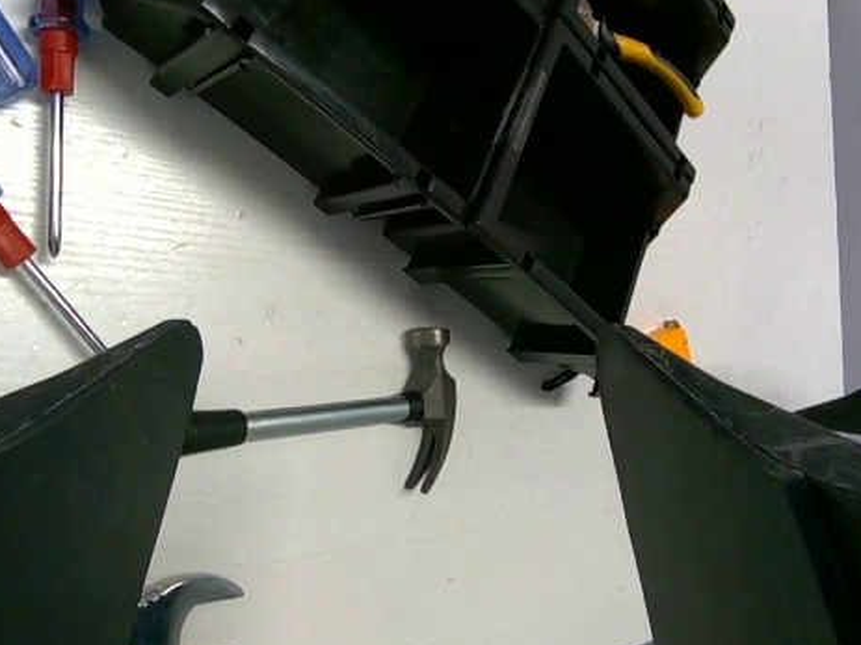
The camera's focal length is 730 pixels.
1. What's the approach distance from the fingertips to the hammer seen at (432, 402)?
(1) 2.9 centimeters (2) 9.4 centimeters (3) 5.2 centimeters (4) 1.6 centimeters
2
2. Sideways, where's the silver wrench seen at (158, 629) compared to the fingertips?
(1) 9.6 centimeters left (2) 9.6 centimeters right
1
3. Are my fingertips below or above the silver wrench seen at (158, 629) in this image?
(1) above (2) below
1
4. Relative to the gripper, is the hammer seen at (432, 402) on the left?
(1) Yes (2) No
2
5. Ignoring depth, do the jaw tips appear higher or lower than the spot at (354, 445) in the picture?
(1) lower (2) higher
2
